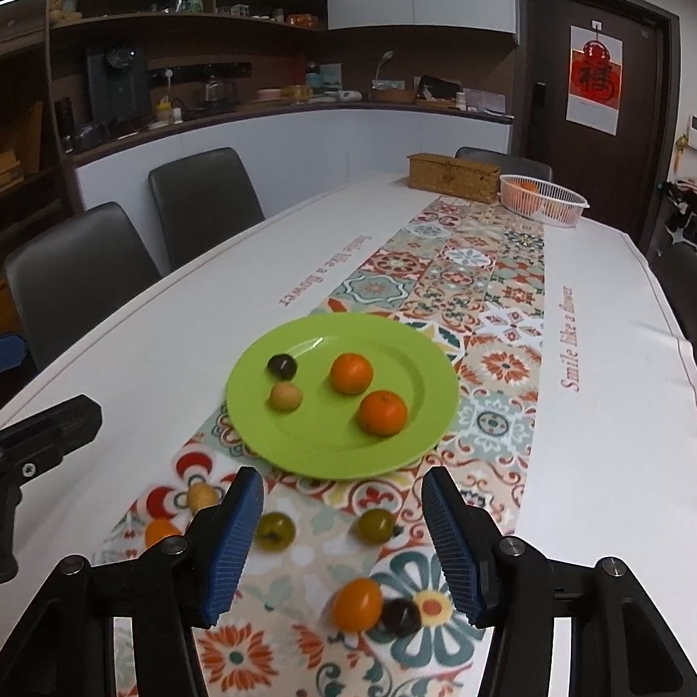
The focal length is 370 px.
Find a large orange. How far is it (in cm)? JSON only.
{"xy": [382, 415], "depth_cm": 29.7}
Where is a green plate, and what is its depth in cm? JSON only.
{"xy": [318, 442], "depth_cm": 30.8}
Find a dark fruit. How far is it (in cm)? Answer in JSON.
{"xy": [402, 615], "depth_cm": 18.7}
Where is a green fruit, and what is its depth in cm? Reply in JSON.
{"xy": [375, 526], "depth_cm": 23.6}
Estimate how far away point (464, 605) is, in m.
0.071
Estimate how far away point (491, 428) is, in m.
0.321
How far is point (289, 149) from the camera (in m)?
1.378
